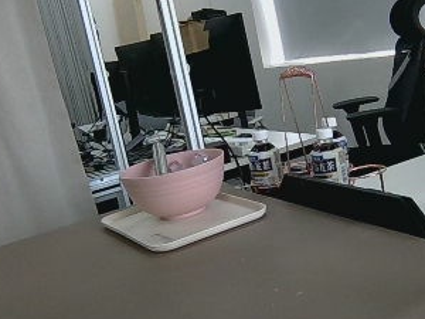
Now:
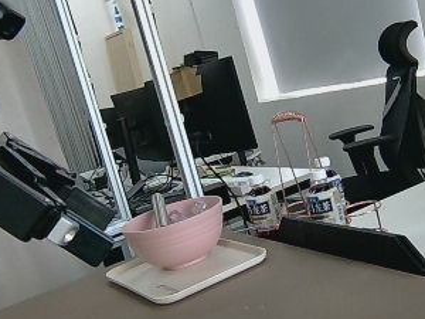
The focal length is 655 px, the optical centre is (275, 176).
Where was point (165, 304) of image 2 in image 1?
[160, 252]
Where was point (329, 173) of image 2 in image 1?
[335, 134]
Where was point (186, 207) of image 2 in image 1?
[186, 159]
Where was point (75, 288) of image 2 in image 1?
[68, 233]
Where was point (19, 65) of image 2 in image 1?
[23, 6]
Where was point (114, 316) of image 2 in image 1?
[107, 261]
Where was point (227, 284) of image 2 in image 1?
[225, 236]
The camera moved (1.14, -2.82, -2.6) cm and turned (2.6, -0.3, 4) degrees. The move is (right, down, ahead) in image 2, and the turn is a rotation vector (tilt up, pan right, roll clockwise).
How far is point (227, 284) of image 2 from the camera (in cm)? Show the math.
Match in image 1: (225, 236)
Lens distortion: small
Corrected for the turn = (225, 236) rotated by (-2.6, 0.3, -4) degrees = (234, 269)
Shift in y = 269 - 284 = -15 px
Pixels from centre = 269 - 176 = 93 px
Depth = (focal length × move down - pixels from centre × move ahead) / shift = (655 × (-2.82) - 93 × (-2.6)) / (-15) = (-1847.1 - (-241.8)) / (-15) = -1605.3 / (-15) = 107.0 cm
